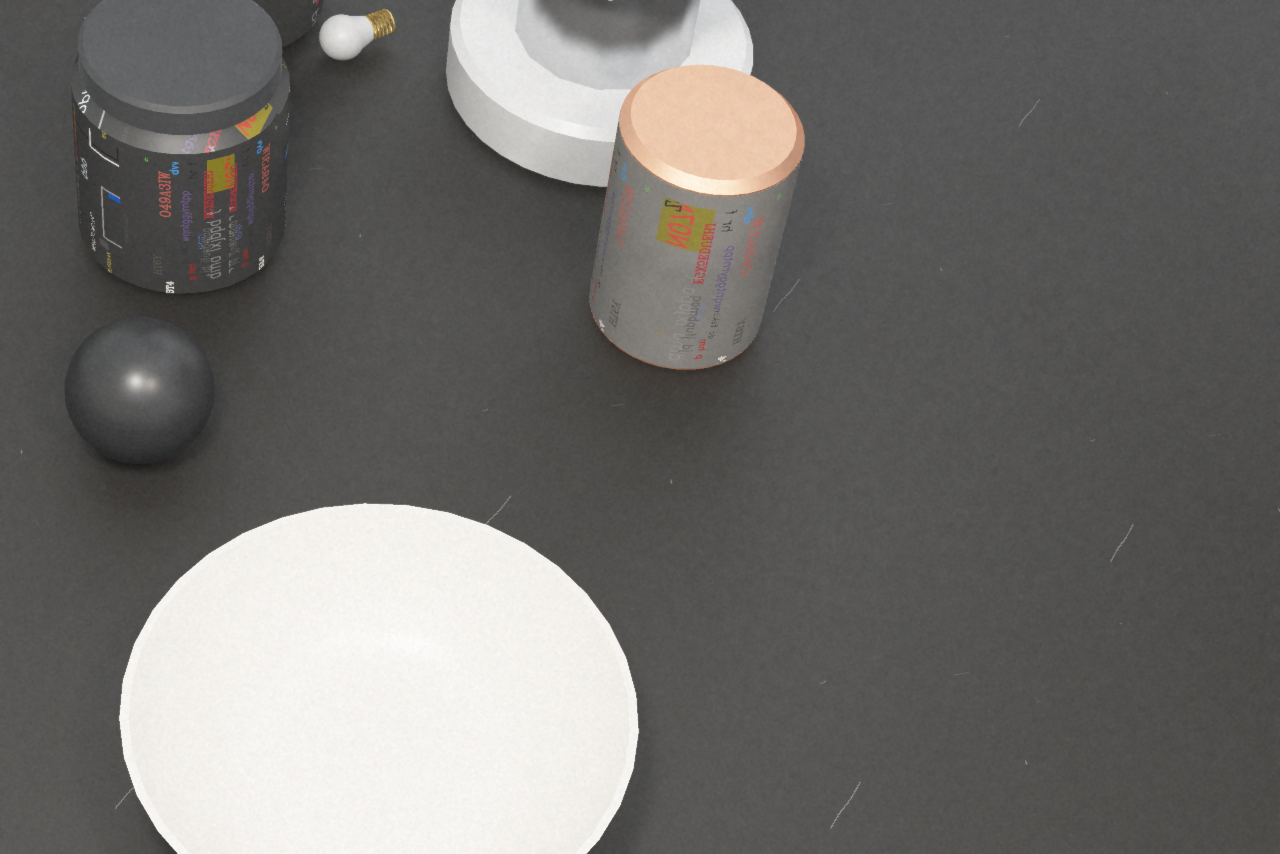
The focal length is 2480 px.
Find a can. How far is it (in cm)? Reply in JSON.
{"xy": [694, 215], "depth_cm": 96.3}
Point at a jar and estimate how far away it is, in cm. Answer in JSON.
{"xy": [180, 141], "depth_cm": 95.9}
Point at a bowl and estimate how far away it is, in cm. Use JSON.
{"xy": [378, 694], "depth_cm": 90.8}
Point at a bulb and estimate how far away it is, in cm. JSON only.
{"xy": [353, 33], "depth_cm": 111.8}
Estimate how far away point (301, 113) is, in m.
1.10
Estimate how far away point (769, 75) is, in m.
1.16
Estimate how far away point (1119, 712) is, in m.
0.95
